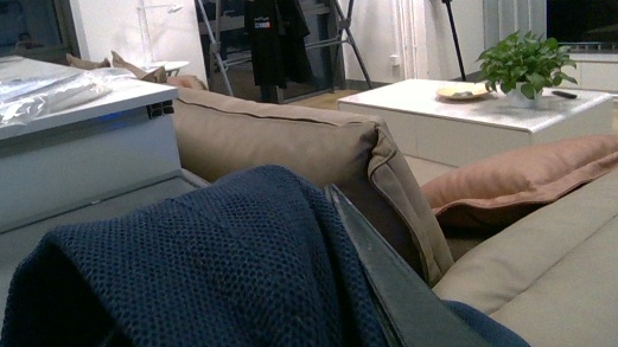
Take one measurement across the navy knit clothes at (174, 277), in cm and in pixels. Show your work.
Actual size ≈ 5.9 cm
Endpoints: (13, 277), (363, 277)
Size in pixels = 363 − 13 = 350 px
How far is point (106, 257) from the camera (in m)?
0.07
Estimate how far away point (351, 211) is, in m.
0.09
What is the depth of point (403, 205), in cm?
63.9
